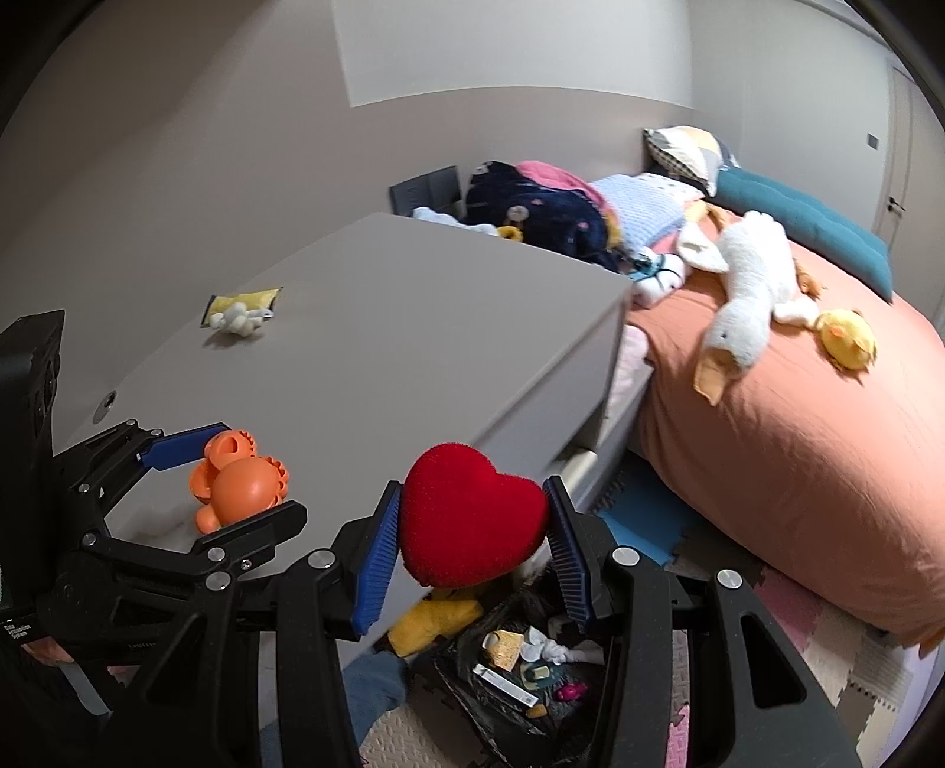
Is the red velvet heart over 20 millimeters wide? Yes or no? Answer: yes
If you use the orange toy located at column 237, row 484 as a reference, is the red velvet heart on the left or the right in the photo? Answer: right
